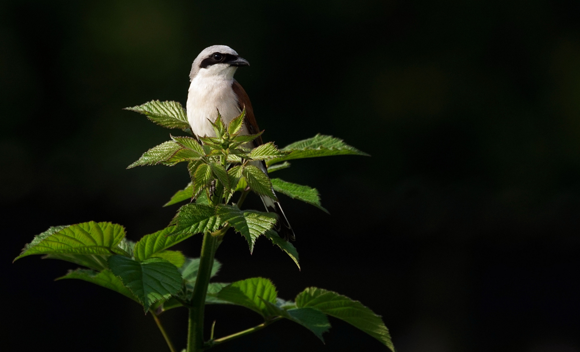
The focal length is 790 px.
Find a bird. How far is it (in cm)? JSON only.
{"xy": [229, 106], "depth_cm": 66.0}
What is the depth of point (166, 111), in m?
0.511
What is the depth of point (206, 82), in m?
0.672
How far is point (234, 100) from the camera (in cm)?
67.2
